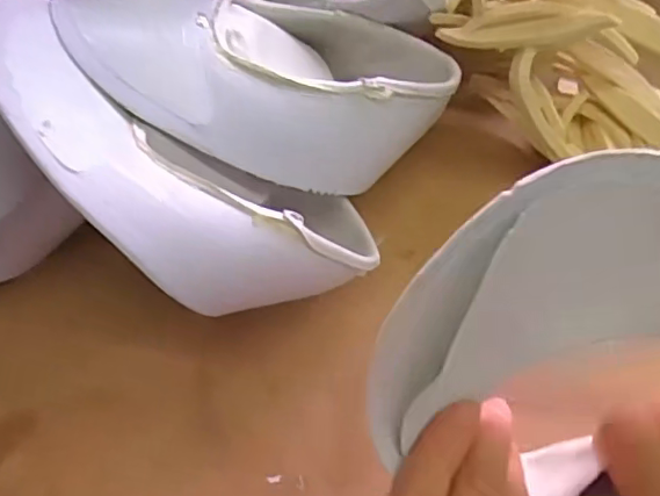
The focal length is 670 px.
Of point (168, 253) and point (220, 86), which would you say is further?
point (220, 86)

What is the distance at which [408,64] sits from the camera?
0.320m

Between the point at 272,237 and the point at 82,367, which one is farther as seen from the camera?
the point at 82,367

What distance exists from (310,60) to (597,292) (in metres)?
0.182

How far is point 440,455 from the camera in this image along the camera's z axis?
180 mm

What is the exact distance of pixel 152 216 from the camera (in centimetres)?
21.7

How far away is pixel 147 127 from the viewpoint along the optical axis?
246mm

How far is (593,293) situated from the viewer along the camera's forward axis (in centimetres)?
17.9

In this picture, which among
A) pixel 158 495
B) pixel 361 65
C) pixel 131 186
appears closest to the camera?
pixel 131 186

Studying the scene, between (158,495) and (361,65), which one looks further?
(361,65)

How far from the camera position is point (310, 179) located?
273 mm

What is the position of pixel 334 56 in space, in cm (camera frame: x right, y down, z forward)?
(0.2, -9.2, 32.2)

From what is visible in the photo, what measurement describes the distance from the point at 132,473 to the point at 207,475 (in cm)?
2.8

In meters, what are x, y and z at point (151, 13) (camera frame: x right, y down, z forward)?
(-0.074, -0.096, 0.276)

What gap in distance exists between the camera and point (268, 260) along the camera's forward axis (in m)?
0.237

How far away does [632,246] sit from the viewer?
0.175 m

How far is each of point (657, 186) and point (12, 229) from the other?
0.235 metres

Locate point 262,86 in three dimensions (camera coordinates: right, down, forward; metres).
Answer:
(-0.026, -0.063, 0.262)

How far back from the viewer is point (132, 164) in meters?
0.225

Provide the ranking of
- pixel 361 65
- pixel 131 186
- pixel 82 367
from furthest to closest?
1. pixel 361 65
2. pixel 82 367
3. pixel 131 186

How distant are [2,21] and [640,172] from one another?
0.209 meters

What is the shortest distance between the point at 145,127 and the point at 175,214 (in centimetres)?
4.3

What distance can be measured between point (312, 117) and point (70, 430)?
0.513 ft
